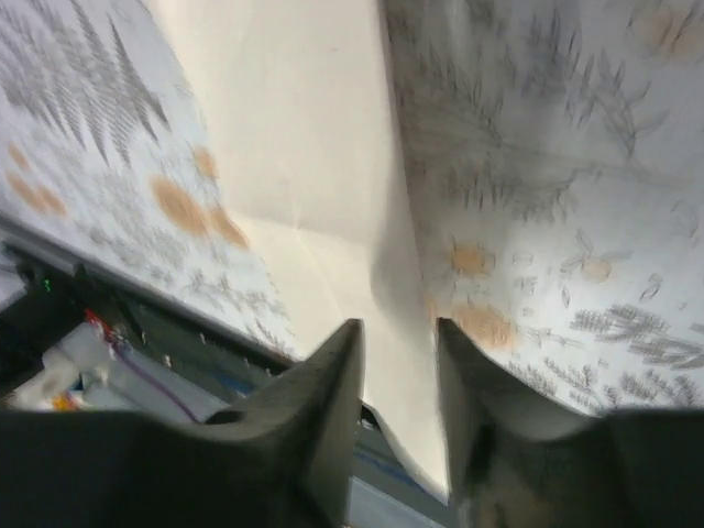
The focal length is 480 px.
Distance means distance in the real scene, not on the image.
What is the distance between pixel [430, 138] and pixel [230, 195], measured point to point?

127 millimetres

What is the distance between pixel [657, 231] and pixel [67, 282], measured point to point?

530 millimetres

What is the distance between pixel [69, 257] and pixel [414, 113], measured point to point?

430 millimetres

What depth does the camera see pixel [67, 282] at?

507 millimetres

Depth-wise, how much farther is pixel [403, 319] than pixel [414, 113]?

78 millimetres

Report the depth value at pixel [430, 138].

158 millimetres

